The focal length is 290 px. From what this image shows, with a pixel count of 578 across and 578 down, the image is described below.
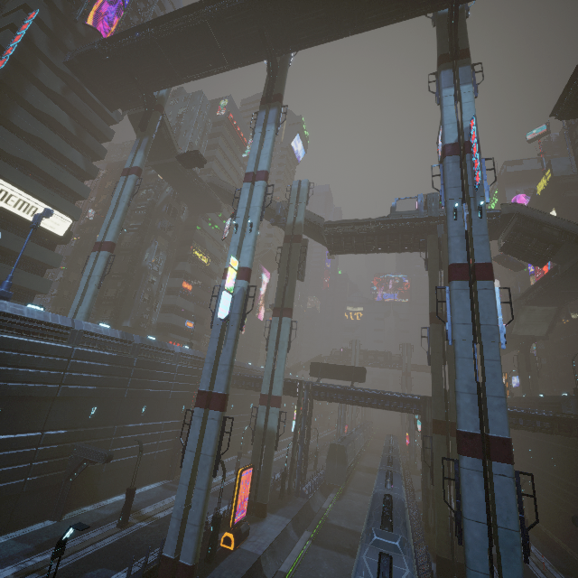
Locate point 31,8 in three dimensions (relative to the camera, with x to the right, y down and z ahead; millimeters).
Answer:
(-25999, -28276, 29141)

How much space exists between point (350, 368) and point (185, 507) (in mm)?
26681

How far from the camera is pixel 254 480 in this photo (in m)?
26.4

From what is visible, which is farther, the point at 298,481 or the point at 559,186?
the point at 559,186

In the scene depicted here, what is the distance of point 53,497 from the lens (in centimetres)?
2117

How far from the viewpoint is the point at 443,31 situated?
23547mm

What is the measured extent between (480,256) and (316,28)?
80.4ft

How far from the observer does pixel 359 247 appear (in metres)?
34.6

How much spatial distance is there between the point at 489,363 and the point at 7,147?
42804mm

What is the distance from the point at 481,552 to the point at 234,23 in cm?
4000

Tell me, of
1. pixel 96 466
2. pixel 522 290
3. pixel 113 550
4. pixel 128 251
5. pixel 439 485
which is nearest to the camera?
pixel 113 550

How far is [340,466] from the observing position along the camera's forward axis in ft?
124

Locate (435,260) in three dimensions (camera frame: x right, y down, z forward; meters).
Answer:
(14.10, -2.73, 27.77)

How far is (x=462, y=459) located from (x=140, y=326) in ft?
133

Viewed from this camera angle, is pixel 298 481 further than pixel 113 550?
Yes

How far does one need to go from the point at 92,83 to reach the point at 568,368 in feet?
257

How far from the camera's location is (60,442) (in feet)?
70.4

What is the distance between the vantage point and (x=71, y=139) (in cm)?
3391

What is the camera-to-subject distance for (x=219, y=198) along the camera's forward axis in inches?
1889

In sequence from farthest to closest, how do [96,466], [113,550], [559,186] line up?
[559,186] > [96,466] > [113,550]

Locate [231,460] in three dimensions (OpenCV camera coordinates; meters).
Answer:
(-8.44, 25.19, 42.53)

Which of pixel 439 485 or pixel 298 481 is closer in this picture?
pixel 439 485

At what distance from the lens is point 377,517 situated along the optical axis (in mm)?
18688
